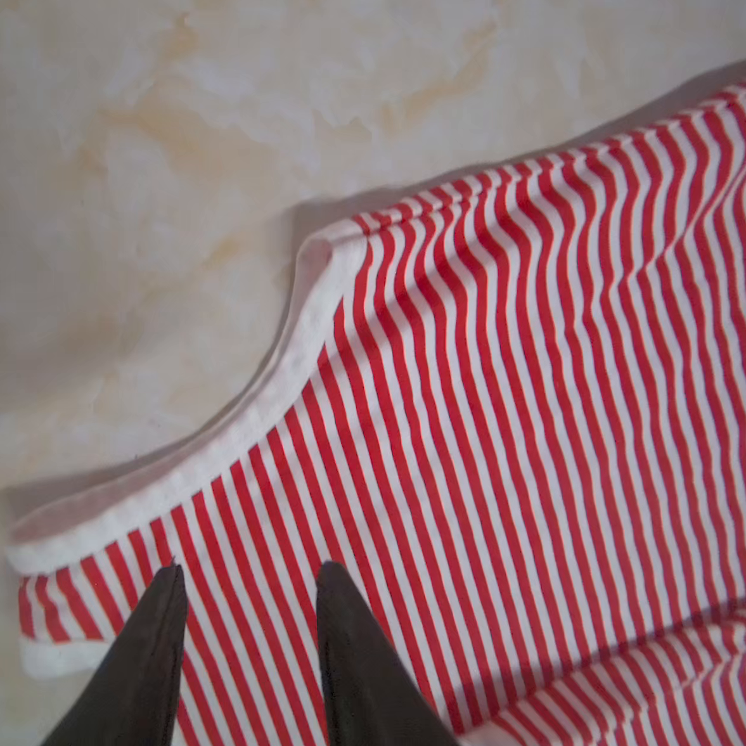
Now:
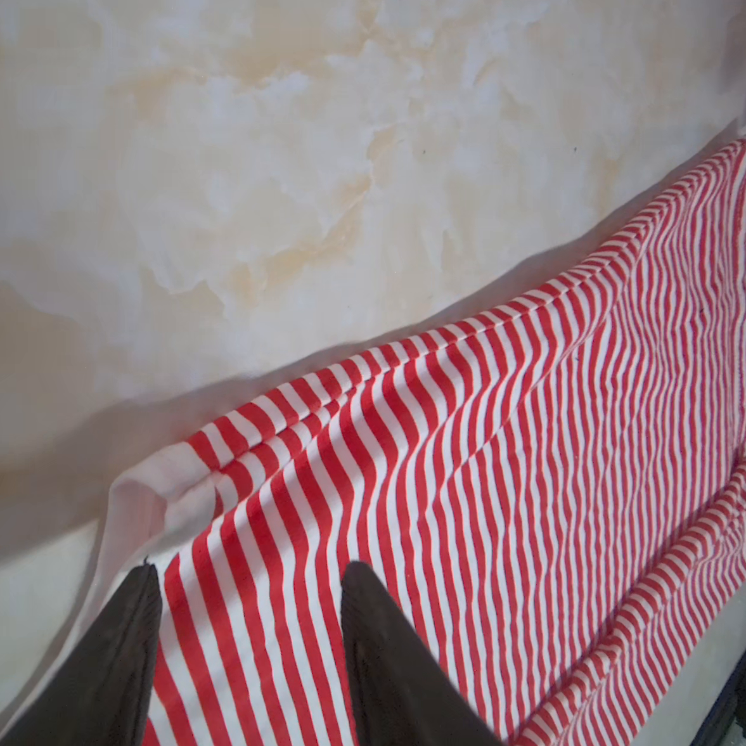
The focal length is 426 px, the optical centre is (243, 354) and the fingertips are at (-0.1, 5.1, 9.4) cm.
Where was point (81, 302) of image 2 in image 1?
[276, 134]
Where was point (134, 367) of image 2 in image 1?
[311, 178]
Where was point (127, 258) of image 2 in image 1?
[303, 105]
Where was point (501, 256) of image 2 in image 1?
[658, 76]
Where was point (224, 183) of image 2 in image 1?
[369, 44]
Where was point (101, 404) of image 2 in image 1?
[290, 202]
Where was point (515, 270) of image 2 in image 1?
[681, 89]
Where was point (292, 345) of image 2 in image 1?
[428, 163]
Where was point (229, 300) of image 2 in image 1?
[376, 130]
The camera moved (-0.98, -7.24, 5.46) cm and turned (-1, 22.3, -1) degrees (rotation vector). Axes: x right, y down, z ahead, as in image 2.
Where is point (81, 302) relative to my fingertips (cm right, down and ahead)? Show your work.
Same point in image 1: (276, 134)
Lens distortion: small, but non-square pixels can throw off triangulation
Depth by eye ≈ 10.5 cm
Right of the camera = (x − centre x) × depth / focal length = (81 − 243) × 10.5 / 426 = -4.0 cm
Down from the camera = (y − centre y) × depth / focal length = (302 − 354) × 10.5 / 426 = -1.3 cm
From the fingertips = (right, down, depth) − fingertips = (-4.0, -1.3, 10.5) − (-0.1, 5.1, 9.4) = (-3.9, -6.4, 1.1) cm
Between the fingers? no
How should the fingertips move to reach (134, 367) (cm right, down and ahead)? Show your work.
Same point in image 1: (311, 178)
Lens distortion: small, but non-square pixels can throw off triangulation
Depth by eye ≈ 11.3 cm
Right of the camera = (x − centre x) × depth / focal length = (134 − 243) × 11.3 / 426 = -2.9 cm
Down from the camera = (y − centre y) × depth / focal length = (367 − 354) × 11.3 / 426 = 0.3 cm
From the fingertips = (right, down, depth) − fingertips = (-2.9, 0.3, 11.3) − (-0.1, 5.1, 9.4) = (-2.8, -4.8, 1.9) cm
Between the fingers? no
